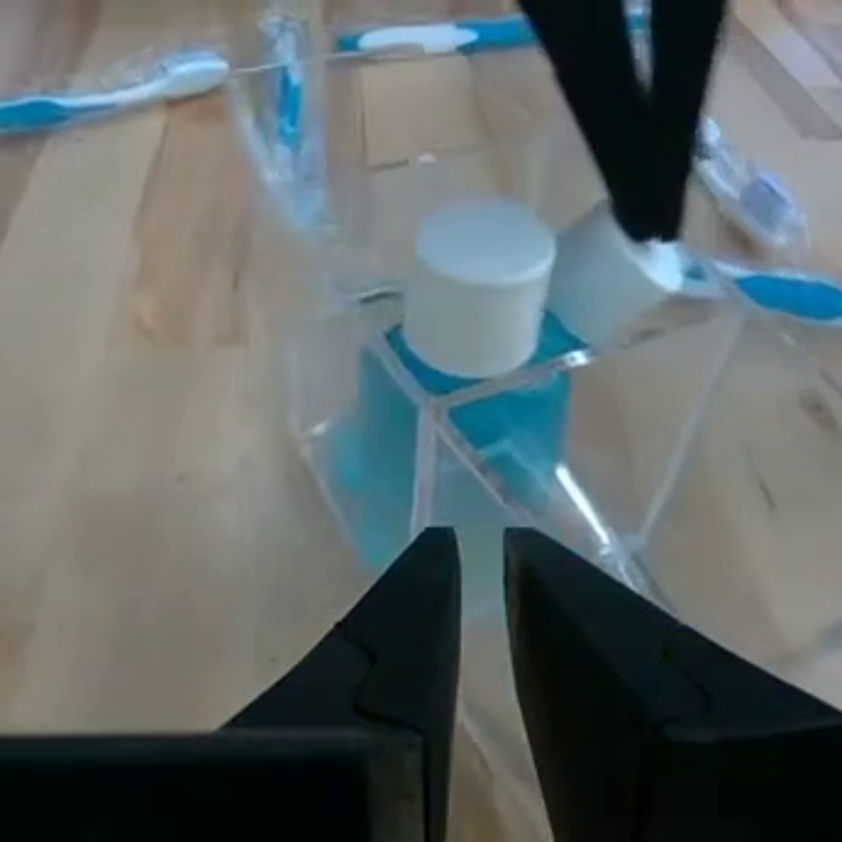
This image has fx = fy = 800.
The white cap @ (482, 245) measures 2.0cm across.
